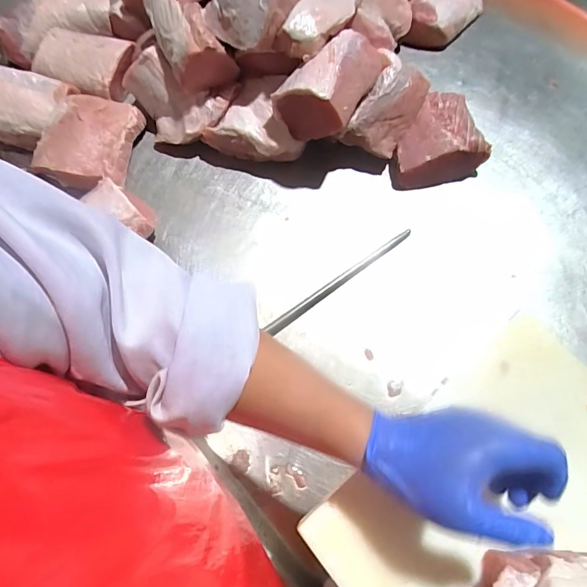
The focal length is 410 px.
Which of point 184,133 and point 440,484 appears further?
point 184,133

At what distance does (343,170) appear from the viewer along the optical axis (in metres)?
0.695

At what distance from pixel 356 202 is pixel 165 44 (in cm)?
36.5

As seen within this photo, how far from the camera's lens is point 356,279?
0.622 metres

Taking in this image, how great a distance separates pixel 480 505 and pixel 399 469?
54mm

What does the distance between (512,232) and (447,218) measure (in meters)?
0.106

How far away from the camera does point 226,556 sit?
11.97 inches

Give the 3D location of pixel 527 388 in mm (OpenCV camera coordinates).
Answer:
(226, 91, 395)

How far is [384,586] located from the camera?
1.084 ft

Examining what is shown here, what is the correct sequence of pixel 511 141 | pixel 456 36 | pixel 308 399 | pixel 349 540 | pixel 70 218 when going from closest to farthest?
pixel 70 218
pixel 308 399
pixel 349 540
pixel 511 141
pixel 456 36

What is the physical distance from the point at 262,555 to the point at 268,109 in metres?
0.608

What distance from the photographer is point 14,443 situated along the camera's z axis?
183mm

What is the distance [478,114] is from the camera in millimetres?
757

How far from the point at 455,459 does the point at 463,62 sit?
0.828m

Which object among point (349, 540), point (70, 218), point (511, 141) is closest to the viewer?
point (70, 218)

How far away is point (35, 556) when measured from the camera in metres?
0.170

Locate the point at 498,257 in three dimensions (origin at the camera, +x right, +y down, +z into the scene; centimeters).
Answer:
(32.3, -5.7, 64.7)

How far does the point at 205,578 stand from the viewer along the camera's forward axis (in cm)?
26.6

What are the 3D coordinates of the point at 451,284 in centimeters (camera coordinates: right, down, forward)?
(24.4, -1.4, 63.5)

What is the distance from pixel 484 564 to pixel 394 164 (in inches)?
22.20

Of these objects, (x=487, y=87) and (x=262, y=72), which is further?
(x=487, y=87)

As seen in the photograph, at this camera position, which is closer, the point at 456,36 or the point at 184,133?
the point at 184,133

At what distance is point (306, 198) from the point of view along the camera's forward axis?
2.220ft
